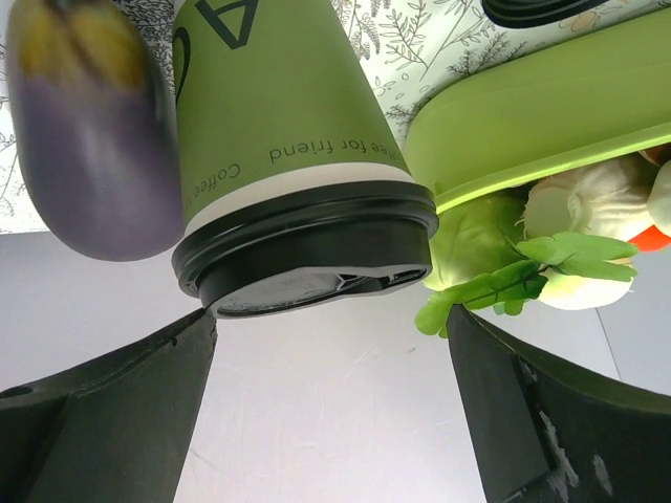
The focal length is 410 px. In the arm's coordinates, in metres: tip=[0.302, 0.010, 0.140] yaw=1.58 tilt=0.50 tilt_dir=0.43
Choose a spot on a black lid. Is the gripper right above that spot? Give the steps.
Black lid: pixel (304, 248)
Where the gripper would land: (328, 294)
Gap right in the picture: about -0.005 m
Gap up in the picture: about 0.050 m
Picture right, in the arm's axes = (cos(yaw), sin(yaw)) = (cos(1.58), sin(1.58)) = (-0.009, 1.000)
Picture up, in the arm's axes = (-sin(yaw), cos(yaw)) = (-1.000, -0.009)
Move = gap right * picture right + gap up * picture up = -0.005 * (-0.009, 1.000) + 0.050 * (-1.000, -0.009) = (-0.050, -0.005) m
Goal = tip + move = (0.302, 0.010) + (-0.050, -0.005) = (0.252, 0.005) m
Distance to move = sqrt((-0.050)^2 + (-0.005)^2) = 0.050 m
Lined up (within 0.02 m)? 0.050 >= 0.02, so no
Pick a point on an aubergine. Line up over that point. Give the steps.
Aubergine: pixel (91, 104)
Where the gripper would land: (328, 294)
Gap right in the picture: about -0.066 m
Gap up in the picture: about 0.028 m
Picture right, in the arm's axes = (cos(yaw), sin(yaw)) = (cos(1.58), sin(1.58)) = (-0.009, 1.000)
Picture up, in the arm's axes = (-sin(yaw), cos(yaw)) = (-1.000, -0.009)
Move = gap right * picture right + gap up * picture up = -0.066 * (-0.009, 1.000) + 0.028 * (-1.000, -0.009) = (-0.027, -0.066) m
Goal = tip + move = (0.302, 0.010) + (-0.027, -0.066) = (0.275, -0.056) m
Distance to move = sqrt((-0.027)^2 + (-0.066)^2) = 0.071 m
Lined up to begin with (within 0.02 m)? 0.071 >= 0.02, so no
